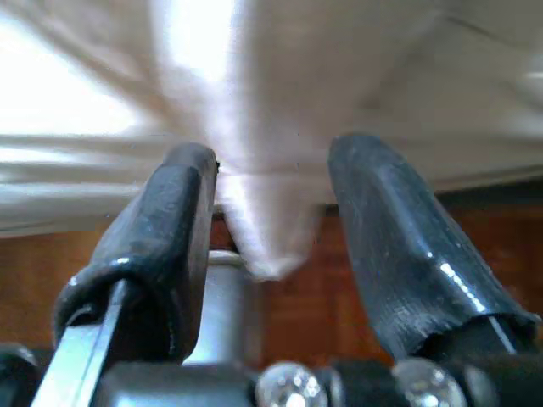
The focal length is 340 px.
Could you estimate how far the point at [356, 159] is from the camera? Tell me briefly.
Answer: 3.1 inches or so.
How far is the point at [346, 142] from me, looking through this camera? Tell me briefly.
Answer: Somewhere near 3.5 inches.
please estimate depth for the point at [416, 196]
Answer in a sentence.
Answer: It's roughly 2.5 inches from the lens.
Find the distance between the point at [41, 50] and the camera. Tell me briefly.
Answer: Depth: 8.0 inches.
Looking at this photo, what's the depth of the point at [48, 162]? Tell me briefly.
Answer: 8.4 inches from the camera.
